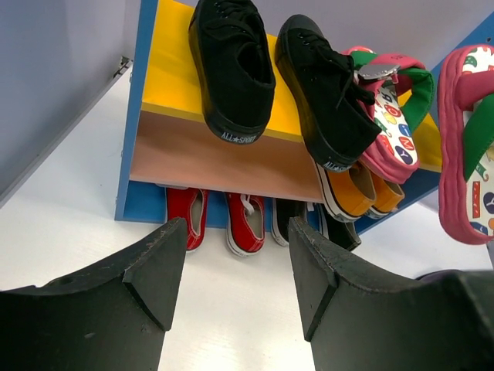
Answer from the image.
Would the black sneaker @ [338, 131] be cut away before the middle if you cropped the photo bit by bit from its right side?
a) yes
b) no
a
The arm must reach the flip-flop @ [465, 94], starting from the black sneaker; which direction across the image is that, right or left?
a) left
b) right
b
Which border of the frame, left or right, lies furthest from the flip-flop?
a) right
b) left
b
